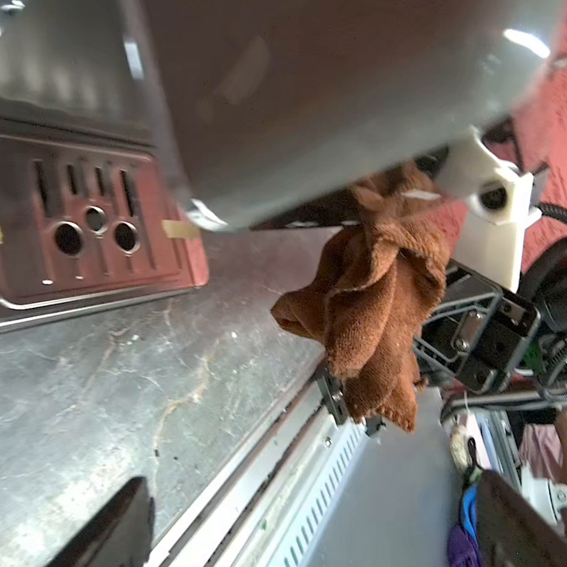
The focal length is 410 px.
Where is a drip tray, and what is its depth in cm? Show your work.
Pixel: (73, 194)
Opposite edges: (38, 125), (72, 314)
Span in pixels = sqrt((72 - 38)**2 + (314 - 125)**2) = 192 px
Physical span ~ 10.2 cm
Depth = focal length * physical span / span in pixels = 410 * 10.2 / 192 = 21.8 cm
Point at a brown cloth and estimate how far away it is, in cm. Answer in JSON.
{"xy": [368, 300], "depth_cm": 21.8}
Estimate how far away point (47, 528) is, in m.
0.219
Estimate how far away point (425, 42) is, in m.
0.069
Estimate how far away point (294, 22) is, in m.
0.078
